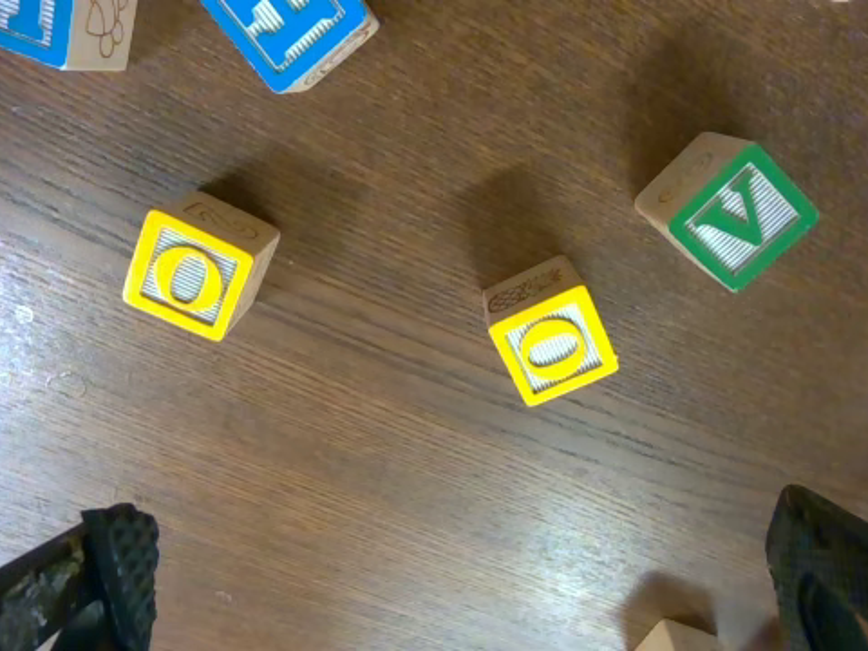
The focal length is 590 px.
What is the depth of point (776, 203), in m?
0.153
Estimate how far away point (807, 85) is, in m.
0.171
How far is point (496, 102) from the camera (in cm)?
17.4
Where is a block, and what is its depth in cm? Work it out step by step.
Pixel: (722, 201)
Opposite edges: (677, 157), (777, 257)
Size in pixels = √((777 − 677)² + (257 − 157)²) = 141 px
Actual size ≈ 4.0 cm
Distance = focal length × actual size ÷ size in pixels = 590 × 4.0 ÷ 141 = 16.7 cm
